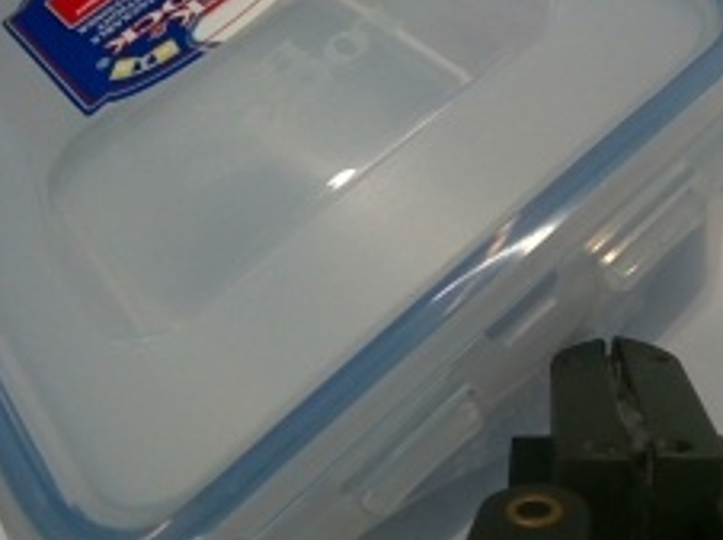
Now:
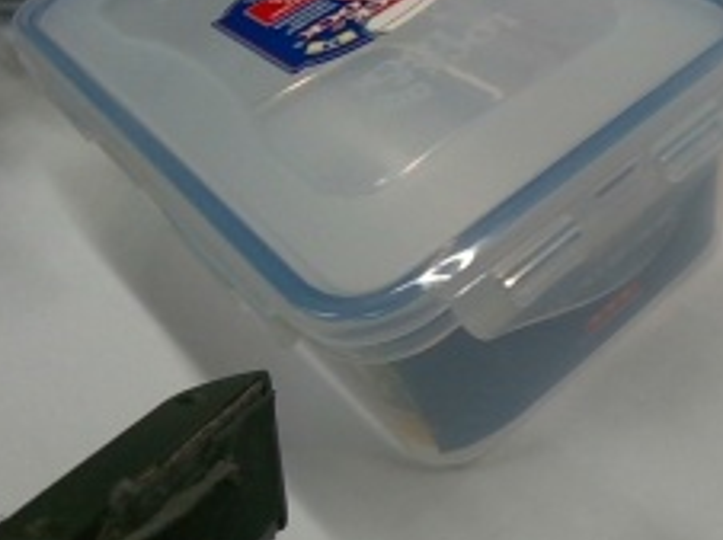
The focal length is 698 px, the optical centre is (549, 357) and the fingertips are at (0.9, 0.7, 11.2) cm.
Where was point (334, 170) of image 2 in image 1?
[127, 290]
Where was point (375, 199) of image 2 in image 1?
[177, 347]
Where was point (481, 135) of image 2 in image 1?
[328, 242]
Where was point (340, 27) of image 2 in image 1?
[160, 33]
